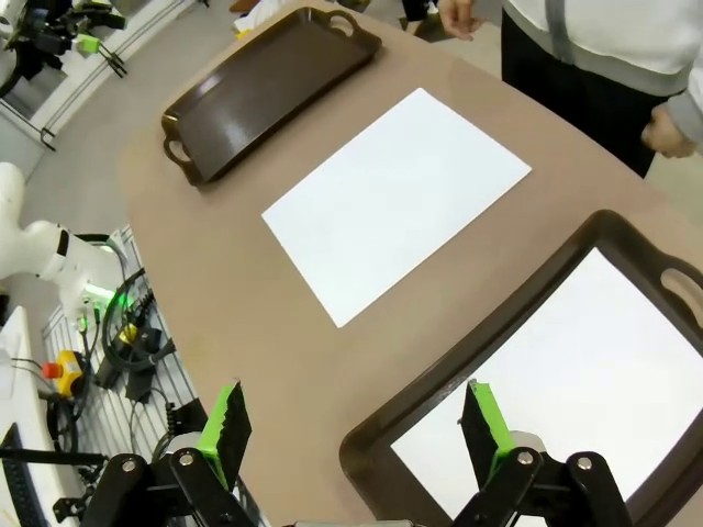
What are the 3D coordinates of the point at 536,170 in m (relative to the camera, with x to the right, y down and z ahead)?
(0.218, -0.125, 0.429)

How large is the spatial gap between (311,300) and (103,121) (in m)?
3.519

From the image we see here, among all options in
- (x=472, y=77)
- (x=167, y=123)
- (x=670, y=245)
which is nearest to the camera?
(x=670, y=245)

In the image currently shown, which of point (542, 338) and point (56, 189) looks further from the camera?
point (56, 189)

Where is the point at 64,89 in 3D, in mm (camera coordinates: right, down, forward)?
(-3088, -1978, 3052)

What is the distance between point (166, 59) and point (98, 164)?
1125 millimetres

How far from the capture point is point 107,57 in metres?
2.993

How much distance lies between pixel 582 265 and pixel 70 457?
0.787 m

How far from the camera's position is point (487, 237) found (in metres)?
0.421

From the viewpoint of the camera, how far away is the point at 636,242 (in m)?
0.340

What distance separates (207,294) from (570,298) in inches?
17.79

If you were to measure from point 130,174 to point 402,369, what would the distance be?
2.211 feet

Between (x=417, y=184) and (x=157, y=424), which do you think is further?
(x=157, y=424)

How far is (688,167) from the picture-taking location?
1147 mm

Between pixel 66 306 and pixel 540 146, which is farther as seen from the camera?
pixel 66 306

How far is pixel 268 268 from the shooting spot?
0.502 meters

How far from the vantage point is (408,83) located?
1.787 feet

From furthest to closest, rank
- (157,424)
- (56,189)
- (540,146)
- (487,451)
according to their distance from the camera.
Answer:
1. (56,189)
2. (157,424)
3. (540,146)
4. (487,451)

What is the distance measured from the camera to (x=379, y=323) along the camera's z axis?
1.402ft

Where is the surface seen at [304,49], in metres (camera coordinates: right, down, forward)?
(-0.093, -0.423, 0.657)

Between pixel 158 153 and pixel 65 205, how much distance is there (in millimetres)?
2691

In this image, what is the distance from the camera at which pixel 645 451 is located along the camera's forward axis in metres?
0.279

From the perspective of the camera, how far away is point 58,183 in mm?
2763
